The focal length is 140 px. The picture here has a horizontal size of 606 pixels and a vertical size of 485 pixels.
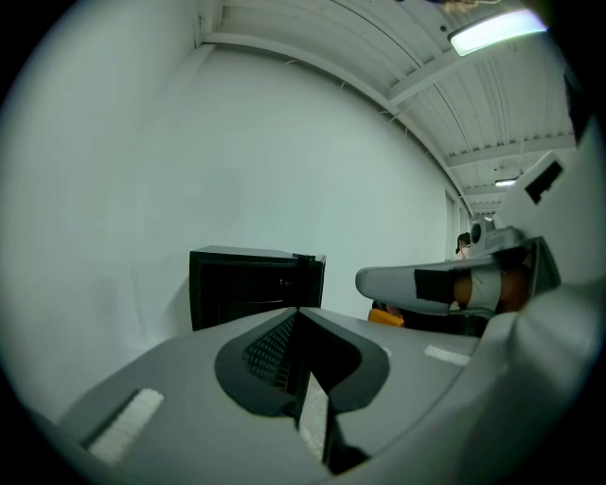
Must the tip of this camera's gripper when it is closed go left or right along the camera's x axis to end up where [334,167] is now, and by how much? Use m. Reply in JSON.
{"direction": "right", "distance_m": 0.229}

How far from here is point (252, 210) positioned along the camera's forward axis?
763mm

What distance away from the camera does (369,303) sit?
1.157m

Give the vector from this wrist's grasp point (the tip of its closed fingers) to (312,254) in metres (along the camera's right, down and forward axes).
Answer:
(0.061, 0.031, 0.806)

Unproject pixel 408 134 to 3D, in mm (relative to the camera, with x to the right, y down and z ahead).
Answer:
(1495, -1497, 1453)

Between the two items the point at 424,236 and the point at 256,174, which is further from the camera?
the point at 424,236

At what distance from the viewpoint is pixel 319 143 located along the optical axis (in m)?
0.911

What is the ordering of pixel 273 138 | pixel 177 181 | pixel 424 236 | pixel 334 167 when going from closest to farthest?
pixel 177 181, pixel 273 138, pixel 334 167, pixel 424 236

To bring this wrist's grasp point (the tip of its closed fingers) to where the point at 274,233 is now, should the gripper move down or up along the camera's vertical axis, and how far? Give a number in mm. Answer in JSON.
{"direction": "up", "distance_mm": 99}

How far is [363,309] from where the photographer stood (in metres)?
1.128

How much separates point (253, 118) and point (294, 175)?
0.473 metres

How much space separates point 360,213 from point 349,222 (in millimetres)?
132

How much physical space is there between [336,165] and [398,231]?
35.53 inches

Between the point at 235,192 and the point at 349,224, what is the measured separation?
0.794 metres

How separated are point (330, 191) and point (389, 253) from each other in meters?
0.825

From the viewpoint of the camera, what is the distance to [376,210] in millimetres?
1137

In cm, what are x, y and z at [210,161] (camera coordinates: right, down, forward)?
(-50.6, -44.3, 65.3)

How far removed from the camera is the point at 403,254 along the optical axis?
1.335 m

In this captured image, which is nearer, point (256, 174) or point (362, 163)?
point (256, 174)

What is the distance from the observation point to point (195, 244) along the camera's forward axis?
650 millimetres

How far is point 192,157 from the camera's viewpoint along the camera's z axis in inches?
23.97

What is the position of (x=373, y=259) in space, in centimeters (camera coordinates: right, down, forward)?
(60.9, 15.2, 114.1)

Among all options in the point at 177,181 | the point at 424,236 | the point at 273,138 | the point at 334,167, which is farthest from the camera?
the point at 424,236

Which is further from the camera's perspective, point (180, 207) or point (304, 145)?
point (304, 145)

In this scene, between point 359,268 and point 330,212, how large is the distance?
1.644 ft

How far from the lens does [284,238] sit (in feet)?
2.758

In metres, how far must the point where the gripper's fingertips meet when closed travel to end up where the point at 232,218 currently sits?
0.744
